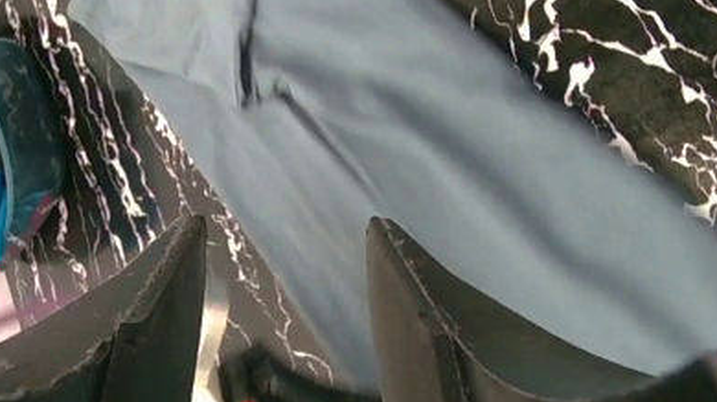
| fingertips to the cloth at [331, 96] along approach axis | 22.4 cm. |
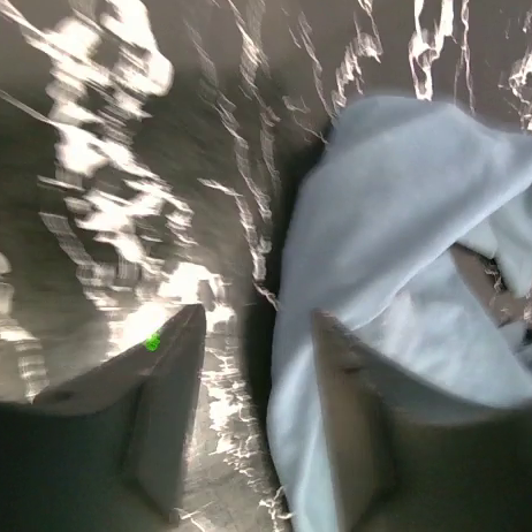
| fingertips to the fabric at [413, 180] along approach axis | 9.8 cm. |
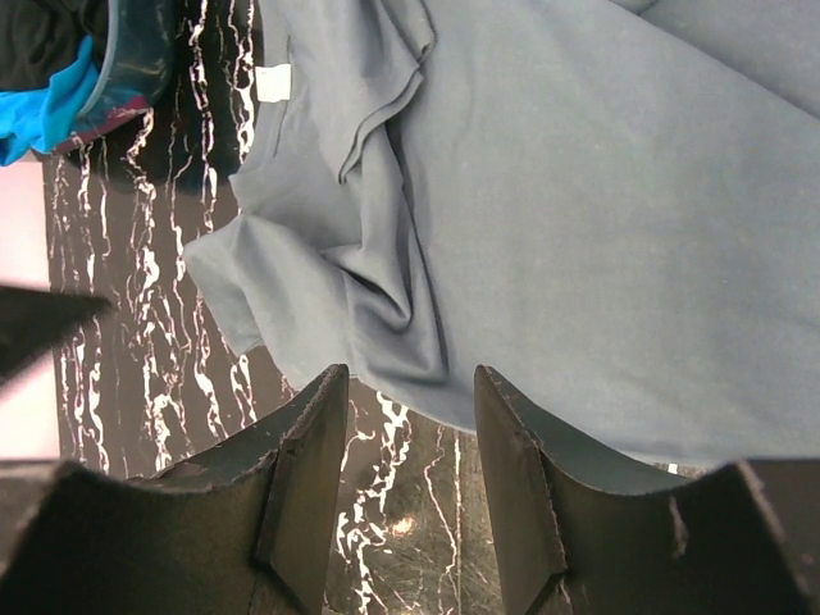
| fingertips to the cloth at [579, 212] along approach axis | 14.3 cm. |
